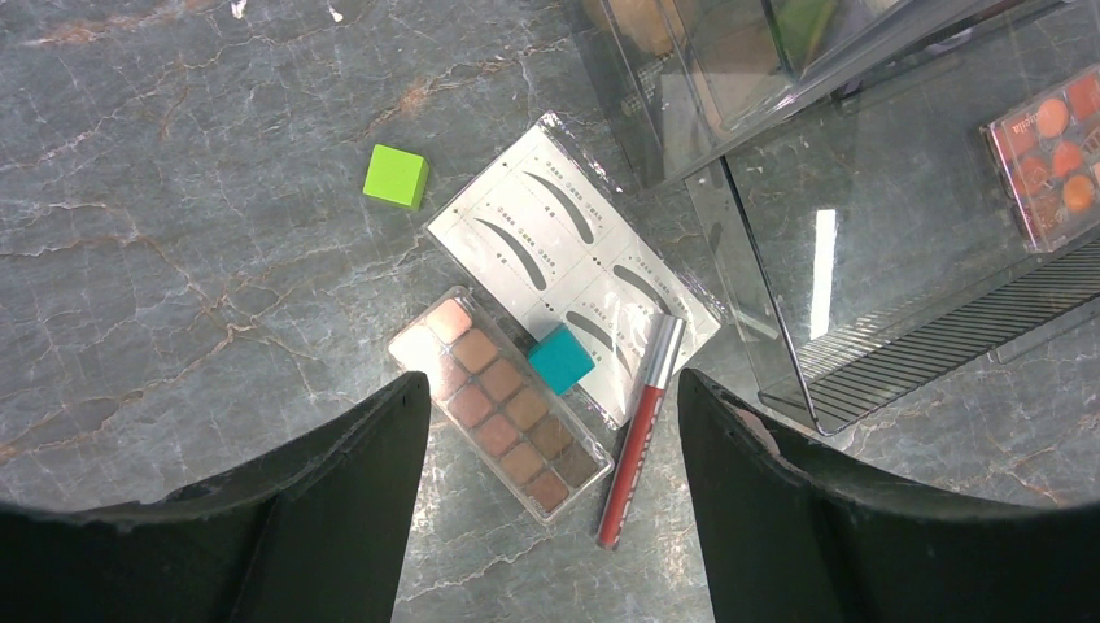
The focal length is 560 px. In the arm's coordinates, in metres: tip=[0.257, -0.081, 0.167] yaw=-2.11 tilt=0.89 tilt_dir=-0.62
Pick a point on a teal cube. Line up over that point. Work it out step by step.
Teal cube: at (559, 357)
Spot straight below the gripper: (525, 350)
Gap right in the picture ≈ 0.017 m
Gap up in the picture ≈ -0.003 m
Picture right, in the arm's axes = (cos(yaw), sin(yaw)) = (cos(-2.11), sin(-2.11)) = (-0.513, -0.858)
Picture up, in the arm's axes = (-sin(yaw), cos(yaw)) = (0.858, -0.513)
Move = gap right · picture right + gap up · picture up = 0.017 · (-0.513, -0.858) + (-0.003) · (0.858, -0.513) = (-0.011, -0.013) m
Goal = tip + move = (0.257, -0.081) + (-0.011, -0.013) = (0.246, -0.094) m
Length of the move = √((-0.011)² + (-0.013)²) = 0.017 m
Lined up to begin with (within 0.02 m)? 0.017 < 0.02, so yes
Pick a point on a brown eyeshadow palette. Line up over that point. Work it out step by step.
Brown eyeshadow palette: at (528, 435)
Spot straight below the gripper: (525, 350)
Gap right in the picture ≈ 0.002 m
Gap up in the picture ≈ -0.046 m
Picture right, in the arm's axes = (cos(yaw), sin(yaw)) = (cos(-2.11), sin(-2.11)) = (-0.513, -0.858)
Picture up, in the arm's axes = (-sin(yaw), cos(yaw)) = (0.858, -0.513)
Move = gap right · picture right + gap up · picture up = 0.002 · (-0.513, -0.858) + (-0.046) · (0.858, -0.513) = (-0.040, 0.022) m
Goal = tip + move = (0.257, -0.081) + (-0.040, 0.022) = (0.217, -0.059) m
Length of the move = √((-0.040)² + 0.022²) = 0.046 m
Lined up to begin with (within 0.02 m)? 0.046 ≥ 0.02, so no
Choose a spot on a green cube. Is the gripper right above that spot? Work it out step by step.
Green cube: at (394, 182)
Spot straight below the gripper: (525, 350)
Gap right in the picture ≈ -0.063 m
Gap up in the picture ≈ 0.082 m
Picture right, in the arm's axes = (cos(yaw), sin(yaw)) = (cos(-2.11), sin(-2.11)) = (-0.513, -0.858)
Picture up, in the arm's axes = (-sin(yaw), cos(yaw)) = (0.858, -0.513)
Move = gap right · picture right + gap up · picture up = -0.063 · (-0.513, -0.858) + 0.082 · (0.858, -0.513) = (0.103, 0.012) m
Goal = tip + move = (0.257, -0.081) + (0.103, 0.012) = (0.360, -0.069) m
Length of the move = √(0.103² + 0.012²) = 0.104 m
Lined up (within 0.02 m)? 0.104 ≥ 0.02, so no
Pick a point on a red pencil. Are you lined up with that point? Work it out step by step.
Red pencil: at (662, 349)
Spot straight below the gripper: (525, 350)
Gap right in the picture ≈ 0.074 m
Gap up in the picture ≈ -0.001 m
Picture right, in the arm's axes = (cos(yaw), sin(yaw)) = (cos(-2.11), sin(-2.11)) = (-0.513, -0.858)
Picture up, in the arm's axes = (-sin(yaw), cos(yaw)) = (0.858, -0.513)
Move = gap right · picture right + gap up · picture up = 0.074 · (-0.513, -0.858) + (-0.001) · (0.858, -0.513) = (-0.039, -0.063) m
Goal = tip + move = (0.257, -0.081) + (-0.039, -0.063) = (0.218, -0.144) m
Length of the move = √((-0.039)² + (-0.063)²) = 0.074 m
Lined up (within 0.02 m)? 0.074 ≥ 0.02, so no
